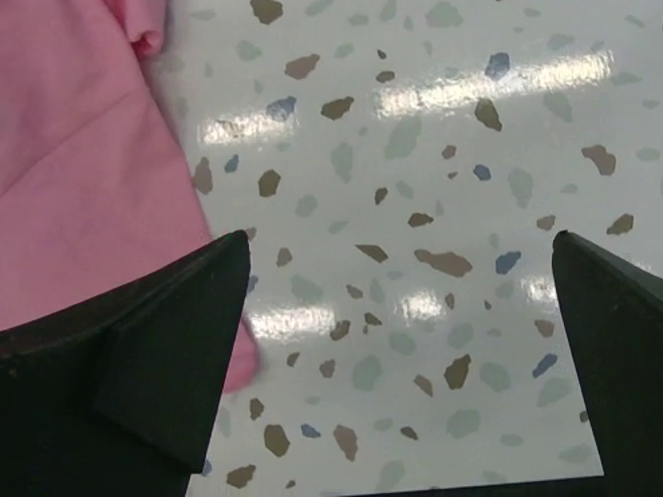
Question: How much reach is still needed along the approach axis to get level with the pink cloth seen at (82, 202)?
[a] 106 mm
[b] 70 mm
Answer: a

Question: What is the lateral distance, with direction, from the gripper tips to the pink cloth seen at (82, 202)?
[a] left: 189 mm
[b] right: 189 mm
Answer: a

